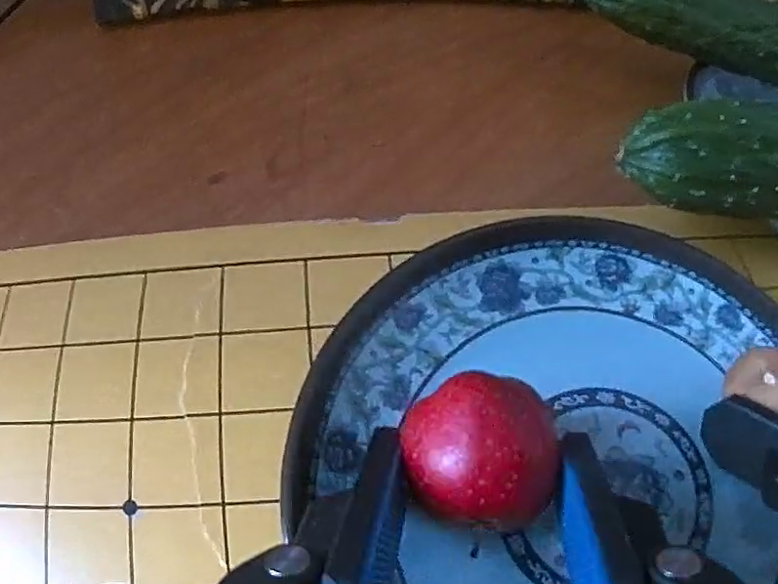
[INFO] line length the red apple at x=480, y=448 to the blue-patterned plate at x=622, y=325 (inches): 2.9
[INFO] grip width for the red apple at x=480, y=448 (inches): 1.2
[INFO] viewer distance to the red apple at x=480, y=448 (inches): 4.0
